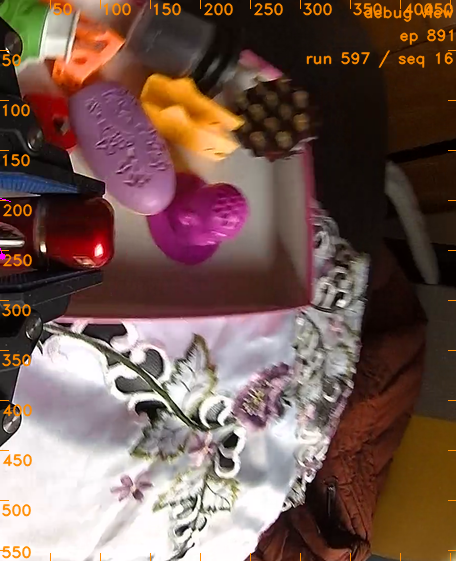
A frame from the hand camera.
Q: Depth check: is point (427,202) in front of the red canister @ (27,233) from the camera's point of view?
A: no
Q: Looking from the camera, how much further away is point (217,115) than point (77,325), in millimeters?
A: approximately 27 mm
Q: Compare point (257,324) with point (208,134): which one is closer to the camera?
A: point (208,134)
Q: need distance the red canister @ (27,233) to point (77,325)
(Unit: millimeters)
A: approximately 74 mm
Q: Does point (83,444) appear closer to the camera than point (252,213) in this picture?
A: yes
